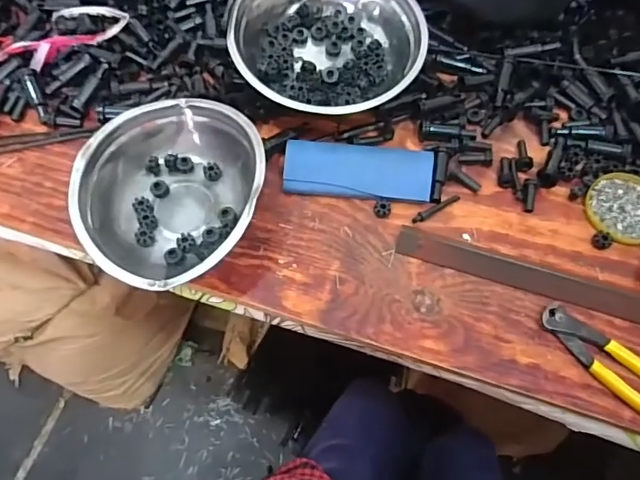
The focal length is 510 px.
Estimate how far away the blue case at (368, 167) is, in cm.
56.1
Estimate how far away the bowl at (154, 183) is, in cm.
52.5
